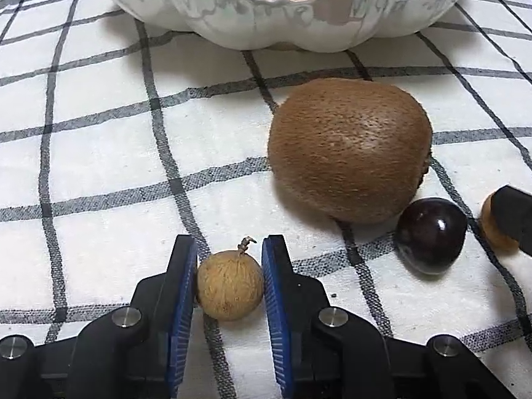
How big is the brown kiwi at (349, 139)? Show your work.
Physical size ~ 5.0 cm
Opposite edges: (338, 219), (358, 81)
Apparent size = sqrt((358 - 338)**2 + (219 - 81)**2) = 139 px
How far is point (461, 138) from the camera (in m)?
0.169
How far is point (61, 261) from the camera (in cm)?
14.4
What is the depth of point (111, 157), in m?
0.177
